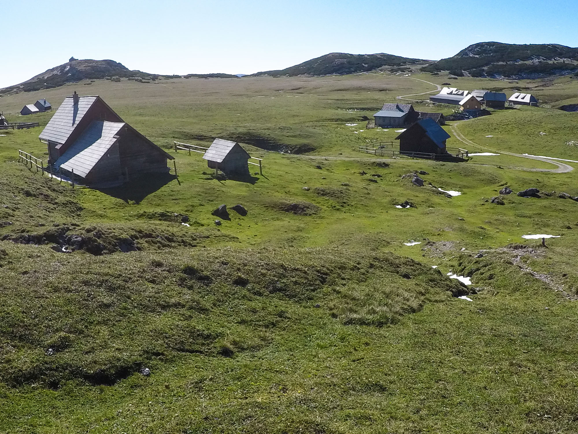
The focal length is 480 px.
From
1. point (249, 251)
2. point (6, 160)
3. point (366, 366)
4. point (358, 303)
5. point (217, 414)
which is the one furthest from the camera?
point (6, 160)

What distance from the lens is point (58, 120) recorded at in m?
60.5

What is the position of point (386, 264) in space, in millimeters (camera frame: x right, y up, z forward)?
(6394, -3069, 31547)

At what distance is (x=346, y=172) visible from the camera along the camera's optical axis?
71438 mm

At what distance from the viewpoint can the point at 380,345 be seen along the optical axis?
20672mm

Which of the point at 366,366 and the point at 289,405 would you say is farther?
the point at 366,366

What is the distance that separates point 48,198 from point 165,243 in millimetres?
15077

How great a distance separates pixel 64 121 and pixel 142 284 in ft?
145

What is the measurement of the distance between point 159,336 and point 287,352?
5089 millimetres

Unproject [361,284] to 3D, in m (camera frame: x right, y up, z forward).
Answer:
(4.16, -3.88, 27.86)

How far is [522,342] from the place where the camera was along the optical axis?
21219 mm

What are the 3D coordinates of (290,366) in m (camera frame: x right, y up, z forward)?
(0.05, -5.66, 18.30)

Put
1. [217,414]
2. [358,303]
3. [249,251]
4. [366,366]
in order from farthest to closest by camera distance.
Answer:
[249,251]
[358,303]
[366,366]
[217,414]

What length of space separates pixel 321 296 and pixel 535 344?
10099 millimetres

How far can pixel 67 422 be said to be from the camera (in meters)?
14.0

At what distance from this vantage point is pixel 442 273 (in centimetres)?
3262

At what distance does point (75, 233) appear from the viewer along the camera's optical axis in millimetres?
31000

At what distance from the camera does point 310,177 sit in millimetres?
64250

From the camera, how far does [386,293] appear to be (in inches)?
1040

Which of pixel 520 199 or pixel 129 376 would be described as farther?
pixel 520 199

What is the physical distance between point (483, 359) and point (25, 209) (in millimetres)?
34493

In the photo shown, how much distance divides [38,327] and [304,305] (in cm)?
1177
